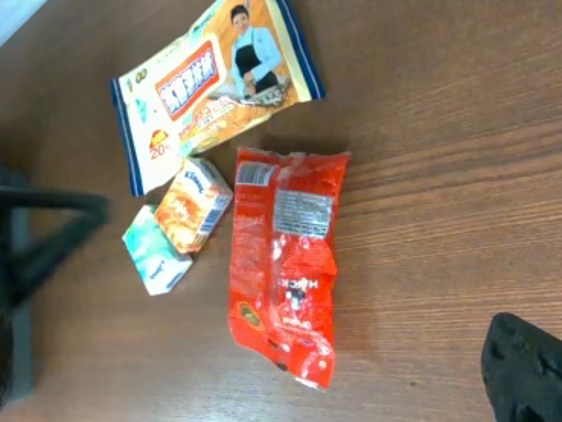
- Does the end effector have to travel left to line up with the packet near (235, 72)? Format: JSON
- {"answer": true}
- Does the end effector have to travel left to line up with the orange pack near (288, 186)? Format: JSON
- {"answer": false}
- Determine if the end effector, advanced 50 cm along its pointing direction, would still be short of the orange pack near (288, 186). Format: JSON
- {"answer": false}
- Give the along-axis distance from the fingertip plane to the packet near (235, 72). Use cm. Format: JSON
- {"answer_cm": 33.8}
